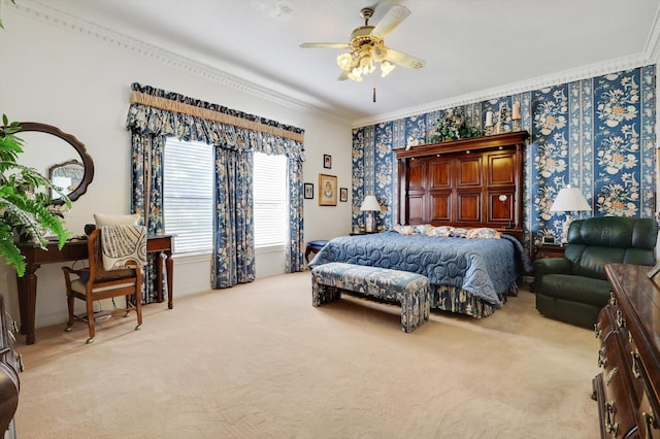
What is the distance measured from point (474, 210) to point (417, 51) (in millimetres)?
2645

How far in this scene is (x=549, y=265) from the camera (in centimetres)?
340

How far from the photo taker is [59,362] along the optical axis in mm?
2330

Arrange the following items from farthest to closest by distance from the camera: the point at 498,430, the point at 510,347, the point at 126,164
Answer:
the point at 126,164 > the point at 510,347 > the point at 498,430

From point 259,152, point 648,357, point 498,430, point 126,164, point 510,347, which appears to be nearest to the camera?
point 648,357

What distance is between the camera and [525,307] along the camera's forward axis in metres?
3.61

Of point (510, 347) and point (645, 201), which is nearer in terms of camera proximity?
point (510, 347)

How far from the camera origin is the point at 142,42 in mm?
3559

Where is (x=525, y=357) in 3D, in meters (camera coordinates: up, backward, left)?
(-1.04, -2.40, -1.48)

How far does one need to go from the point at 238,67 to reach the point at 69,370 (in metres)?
3.68

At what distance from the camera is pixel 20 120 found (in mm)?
2865

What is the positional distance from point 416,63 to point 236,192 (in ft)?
9.43

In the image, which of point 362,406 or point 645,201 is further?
point 645,201

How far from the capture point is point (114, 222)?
315 cm

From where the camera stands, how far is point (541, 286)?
10.6 ft

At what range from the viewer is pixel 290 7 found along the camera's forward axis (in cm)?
291

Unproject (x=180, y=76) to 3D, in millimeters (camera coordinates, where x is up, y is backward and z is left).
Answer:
(1793, -3994, 1871)

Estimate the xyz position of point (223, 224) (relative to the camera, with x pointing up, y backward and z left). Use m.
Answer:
(-0.06, -4.39, 1.47)

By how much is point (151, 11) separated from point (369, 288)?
11.1ft

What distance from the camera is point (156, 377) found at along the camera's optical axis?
2.13m

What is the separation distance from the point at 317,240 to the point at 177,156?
2736 mm

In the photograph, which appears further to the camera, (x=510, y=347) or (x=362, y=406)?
(x=510, y=347)

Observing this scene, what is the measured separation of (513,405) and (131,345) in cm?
280
